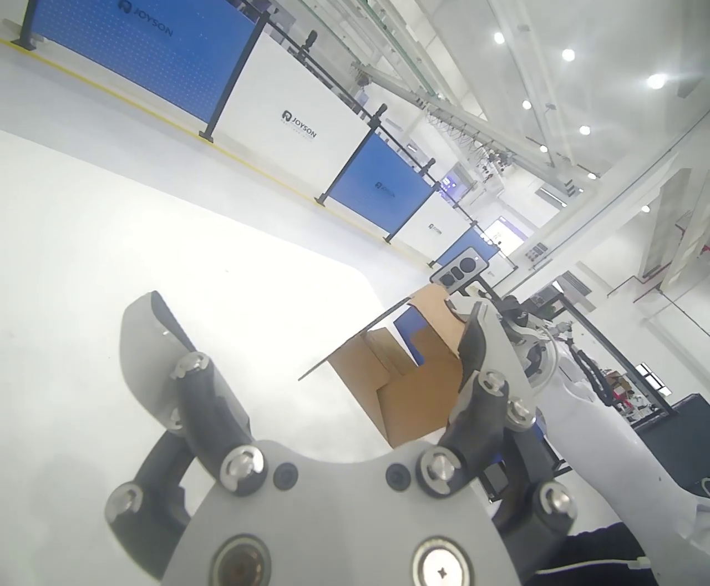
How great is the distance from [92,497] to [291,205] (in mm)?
2995

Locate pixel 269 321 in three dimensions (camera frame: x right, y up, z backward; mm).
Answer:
(-129, -48, -452)

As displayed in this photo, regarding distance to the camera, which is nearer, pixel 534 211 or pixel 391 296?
pixel 391 296

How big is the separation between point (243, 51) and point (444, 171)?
497.5 cm

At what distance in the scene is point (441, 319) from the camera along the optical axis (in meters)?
0.18

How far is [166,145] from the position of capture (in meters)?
2.09

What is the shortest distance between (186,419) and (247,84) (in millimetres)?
3227

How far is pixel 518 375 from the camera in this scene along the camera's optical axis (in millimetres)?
94

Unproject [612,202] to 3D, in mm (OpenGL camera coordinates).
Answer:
(4897, 1653, -4532)

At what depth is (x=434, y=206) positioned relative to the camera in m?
4.11

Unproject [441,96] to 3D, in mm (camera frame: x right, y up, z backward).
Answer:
(2172, 4444, -5808)

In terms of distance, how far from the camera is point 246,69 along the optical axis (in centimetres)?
233.7

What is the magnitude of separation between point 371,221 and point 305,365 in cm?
379.4

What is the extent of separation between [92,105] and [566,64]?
649.2 cm

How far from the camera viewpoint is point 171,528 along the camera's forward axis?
6.1 cm

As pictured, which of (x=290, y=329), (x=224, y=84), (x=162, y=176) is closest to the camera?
(x=290, y=329)

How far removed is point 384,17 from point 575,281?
697.5 cm

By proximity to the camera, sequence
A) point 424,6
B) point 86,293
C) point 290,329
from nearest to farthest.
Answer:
point 86,293
point 290,329
point 424,6

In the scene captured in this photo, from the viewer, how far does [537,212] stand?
5.63m

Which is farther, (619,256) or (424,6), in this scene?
(619,256)

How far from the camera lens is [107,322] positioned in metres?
0.28

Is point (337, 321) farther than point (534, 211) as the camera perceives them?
No

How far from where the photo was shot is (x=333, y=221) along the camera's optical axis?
3.46 m
